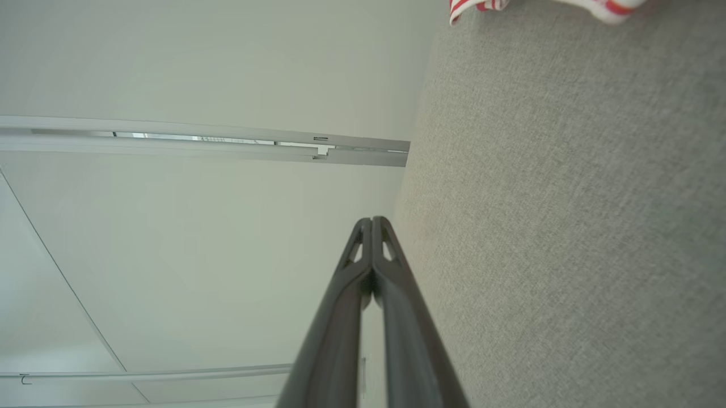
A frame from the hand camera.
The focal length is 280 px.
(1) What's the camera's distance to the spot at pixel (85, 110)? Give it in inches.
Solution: 23.6 in
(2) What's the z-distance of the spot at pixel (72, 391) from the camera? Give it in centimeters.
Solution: 106.2 cm
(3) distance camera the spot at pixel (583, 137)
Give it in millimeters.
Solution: 139 mm
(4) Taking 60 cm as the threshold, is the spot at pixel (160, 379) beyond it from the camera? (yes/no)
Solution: yes
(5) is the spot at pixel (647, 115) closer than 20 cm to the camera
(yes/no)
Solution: yes
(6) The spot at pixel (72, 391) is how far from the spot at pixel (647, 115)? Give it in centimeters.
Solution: 180.0 cm
